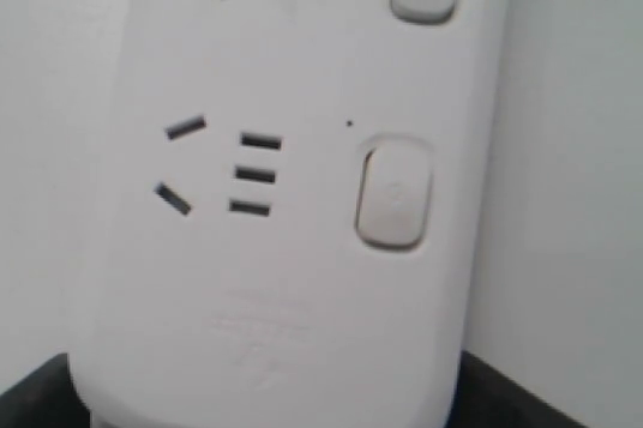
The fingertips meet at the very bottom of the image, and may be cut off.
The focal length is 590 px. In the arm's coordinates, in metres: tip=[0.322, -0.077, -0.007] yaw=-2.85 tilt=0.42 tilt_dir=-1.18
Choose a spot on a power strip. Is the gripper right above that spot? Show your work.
Power strip: pixel (271, 301)
Where the gripper would land: (265, 418)
Offset right in the picture ≈ 0.001 m
Offset up in the picture ≈ 0.024 m
Picture right, in the arm's axes = (cos(yaw), sin(yaw)) = (cos(-2.85), sin(-2.85)) = (-0.958, -0.287)
Picture up, in the arm's axes = (-sin(yaw), cos(yaw)) = (0.287, -0.958)
Move = offset right × picture right + offset up × picture up = 0.001 × (-0.958, -0.287) + 0.024 × (0.287, -0.958) = (0.006, -0.023) m
Target = tip + move = (0.322, -0.077) + (0.006, -0.023) = (0.328, -0.100) m
Distance to move = √(0.006² + (-0.023)²) = 0.024 m
Lined up (within 0.02 m)? 0.024 ≥ 0.02, so no
